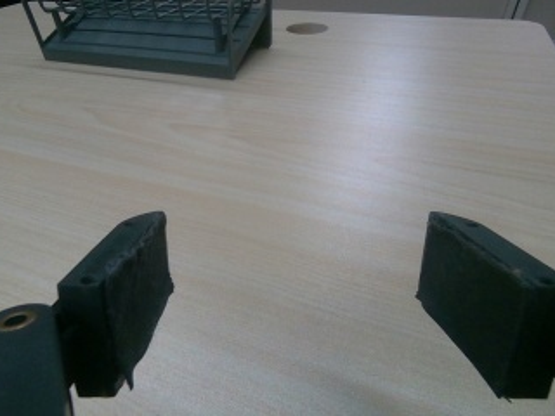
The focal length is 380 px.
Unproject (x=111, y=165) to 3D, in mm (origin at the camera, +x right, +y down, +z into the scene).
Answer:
(-104, -27, 232)

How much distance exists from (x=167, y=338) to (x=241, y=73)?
0.856 feet

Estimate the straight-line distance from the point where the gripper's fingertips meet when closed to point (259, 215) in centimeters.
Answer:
8.5

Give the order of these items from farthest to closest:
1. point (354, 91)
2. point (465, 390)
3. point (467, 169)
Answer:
1. point (354, 91)
2. point (467, 169)
3. point (465, 390)

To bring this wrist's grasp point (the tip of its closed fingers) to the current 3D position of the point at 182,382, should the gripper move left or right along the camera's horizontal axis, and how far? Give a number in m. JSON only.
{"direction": "left", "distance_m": 0.037}

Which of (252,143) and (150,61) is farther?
(150,61)

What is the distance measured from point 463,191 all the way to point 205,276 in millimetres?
147

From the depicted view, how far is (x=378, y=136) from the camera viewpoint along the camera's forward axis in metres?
0.256

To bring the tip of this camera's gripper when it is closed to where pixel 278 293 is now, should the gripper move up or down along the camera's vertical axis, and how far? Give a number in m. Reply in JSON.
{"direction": "down", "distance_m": 0.030}

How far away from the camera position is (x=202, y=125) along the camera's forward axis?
27.0 centimetres

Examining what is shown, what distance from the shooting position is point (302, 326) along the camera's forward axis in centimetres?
14.8

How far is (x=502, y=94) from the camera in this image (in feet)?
0.977

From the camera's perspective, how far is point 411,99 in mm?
296

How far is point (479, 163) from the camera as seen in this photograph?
0.754 ft

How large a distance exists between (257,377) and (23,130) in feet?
0.831

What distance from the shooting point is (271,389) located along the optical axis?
130 millimetres

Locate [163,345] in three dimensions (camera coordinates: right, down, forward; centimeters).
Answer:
(-4.3, 5.3, 14.2)

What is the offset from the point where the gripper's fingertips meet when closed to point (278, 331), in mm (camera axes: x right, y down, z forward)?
(-3, 42, 34)

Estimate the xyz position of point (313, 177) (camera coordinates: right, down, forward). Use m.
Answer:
(0.020, -0.018, 0.221)

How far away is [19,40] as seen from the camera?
1.423 ft

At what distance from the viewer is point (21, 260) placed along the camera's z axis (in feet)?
0.570

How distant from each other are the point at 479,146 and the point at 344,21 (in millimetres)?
287

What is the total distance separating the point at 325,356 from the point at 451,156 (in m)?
0.156

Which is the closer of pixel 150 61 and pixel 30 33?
pixel 150 61

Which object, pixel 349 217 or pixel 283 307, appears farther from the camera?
pixel 349 217

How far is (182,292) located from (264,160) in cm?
10.4

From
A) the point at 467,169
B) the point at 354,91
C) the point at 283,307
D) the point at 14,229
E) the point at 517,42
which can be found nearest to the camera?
the point at 283,307
